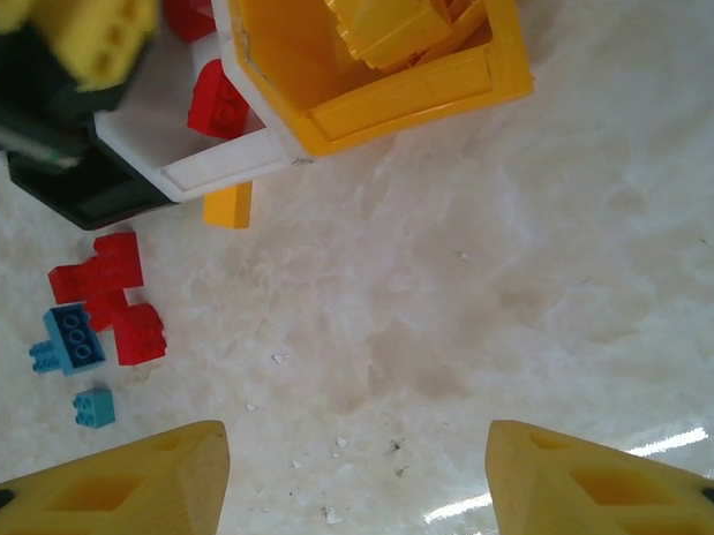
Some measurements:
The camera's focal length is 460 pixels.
Prompt: Is the table near column 504, row 279 nearer than 11 centimeters to the camera or not?
a. No
b. Yes
Response: a

Prompt: I need the actual distance from the table near column 504, row 279 to the surface at column 143, row 269, not the on-screen one.
a. 173.7 centimeters
b. 97.3 centimeters
c. 30.5 centimeters
d. 54.5 centimeters
Response: c

Prompt: Camera distance of the surface at column 114, row 132?
a. 27.5 centimeters
b. 13.5 centimeters
c. 19.3 centimeters
d. 9.5 centimeters
Response: a

Prompt: Depth estimate for the surface at column 143, row 269, please.
a. 26.3 centimeters
b. 39.2 centimeters
c. 11.9 centimeters
d. 17.7 centimeters
Response: b

Prompt: How far back from the lens is the surface at column 535, row 117?
a. 22.4 centimeters
b. 45.8 centimeters
Response: a

Prompt: Which is further off, the surface at column 580, row 471 or the surface at column 166, row 167?
a. the surface at column 166, row 167
b. the surface at column 580, row 471
Response: a

